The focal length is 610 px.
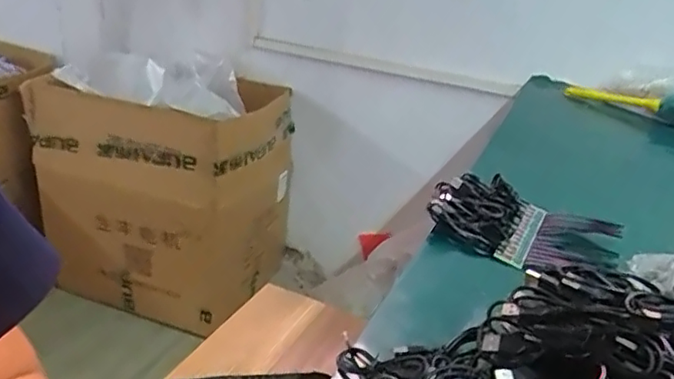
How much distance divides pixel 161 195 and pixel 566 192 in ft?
2.94

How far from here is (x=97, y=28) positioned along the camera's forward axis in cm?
170.9

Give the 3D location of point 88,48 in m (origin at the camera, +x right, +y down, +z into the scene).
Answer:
(-0.691, -0.391, 1.707)

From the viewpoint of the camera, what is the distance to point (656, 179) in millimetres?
1135

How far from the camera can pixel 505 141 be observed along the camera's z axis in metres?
1.36

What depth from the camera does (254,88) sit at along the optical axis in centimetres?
161.0

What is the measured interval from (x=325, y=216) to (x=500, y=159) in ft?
1.94

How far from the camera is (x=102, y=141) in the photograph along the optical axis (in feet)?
4.75

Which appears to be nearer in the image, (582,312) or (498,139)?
(582,312)

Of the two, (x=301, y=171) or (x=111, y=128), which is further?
(x=301, y=171)

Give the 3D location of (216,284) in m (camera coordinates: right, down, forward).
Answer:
(-0.300, 0.235, 1.521)

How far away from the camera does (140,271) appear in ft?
4.92

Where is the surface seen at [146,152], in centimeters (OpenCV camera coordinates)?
(-44.1, -8.5, 141.9)

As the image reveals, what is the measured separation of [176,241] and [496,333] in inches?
46.29

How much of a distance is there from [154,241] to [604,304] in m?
1.26

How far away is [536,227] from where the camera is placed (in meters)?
0.75

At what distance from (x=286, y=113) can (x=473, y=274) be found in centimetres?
101.3

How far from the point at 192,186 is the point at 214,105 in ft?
0.83

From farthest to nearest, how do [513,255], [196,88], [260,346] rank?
[196,88]
[260,346]
[513,255]

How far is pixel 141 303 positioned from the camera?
153.2 cm

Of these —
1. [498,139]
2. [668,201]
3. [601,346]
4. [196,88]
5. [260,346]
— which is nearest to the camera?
[601,346]

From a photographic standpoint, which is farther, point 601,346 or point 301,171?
point 301,171

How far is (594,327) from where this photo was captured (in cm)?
38.1
